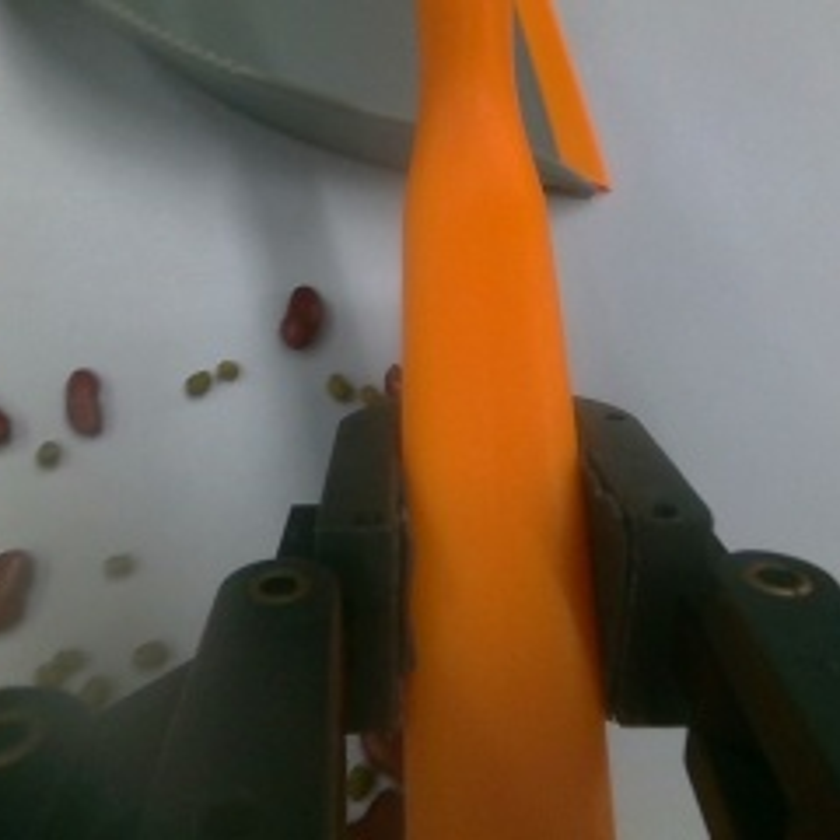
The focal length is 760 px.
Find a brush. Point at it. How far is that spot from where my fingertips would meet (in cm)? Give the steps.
Where the fingertips would meet: pixel (471, 477), depth ≈ 11.2 cm
Brush: pixel (484, 260), depth ≈ 9.1 cm
Ahead = object depth - fingertip depth = 9.1 - 11.2 = -2.1 cm
Right of the fingertips ≈ 0.0 cm
Down from the fingertips ≈ -2.7 cm
Straight-line distance = √(ahead² + right² + down²) = √((-2.1)² + 0.0² + (-2.7)²) = 3.4 cm
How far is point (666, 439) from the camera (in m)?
0.176
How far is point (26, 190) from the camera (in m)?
0.175
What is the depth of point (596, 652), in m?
0.080
